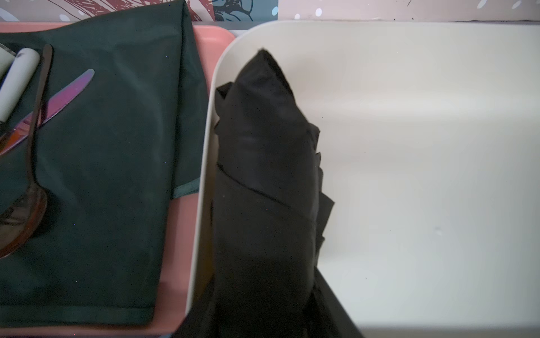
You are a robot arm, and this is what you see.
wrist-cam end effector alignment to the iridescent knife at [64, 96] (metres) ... 0.202 left, 0.060 up
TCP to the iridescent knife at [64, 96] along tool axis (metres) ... 0.136
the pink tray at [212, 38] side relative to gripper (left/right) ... left
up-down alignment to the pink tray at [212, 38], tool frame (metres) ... 0.112 up
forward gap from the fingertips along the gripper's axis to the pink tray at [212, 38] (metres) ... 0.196
